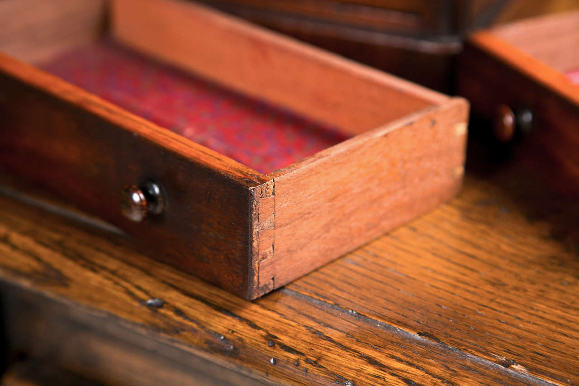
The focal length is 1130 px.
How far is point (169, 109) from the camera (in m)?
0.65
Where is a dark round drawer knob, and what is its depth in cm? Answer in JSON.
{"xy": [142, 201], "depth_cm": 51.8}
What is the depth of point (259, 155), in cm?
60.4
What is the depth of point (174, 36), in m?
0.70
